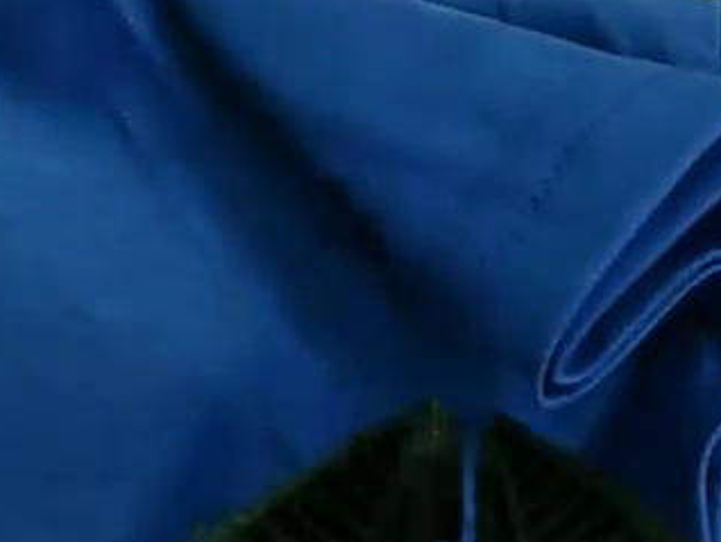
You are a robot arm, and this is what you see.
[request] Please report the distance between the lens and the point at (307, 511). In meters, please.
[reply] about 0.111 m
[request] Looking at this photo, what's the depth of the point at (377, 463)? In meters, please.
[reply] about 0.123 m
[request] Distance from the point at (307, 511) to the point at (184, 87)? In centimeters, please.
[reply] about 10.4 cm
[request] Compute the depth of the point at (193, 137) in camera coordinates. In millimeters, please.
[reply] about 194 mm
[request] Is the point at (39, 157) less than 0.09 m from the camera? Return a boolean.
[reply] false
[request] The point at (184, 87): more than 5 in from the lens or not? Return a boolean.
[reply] true
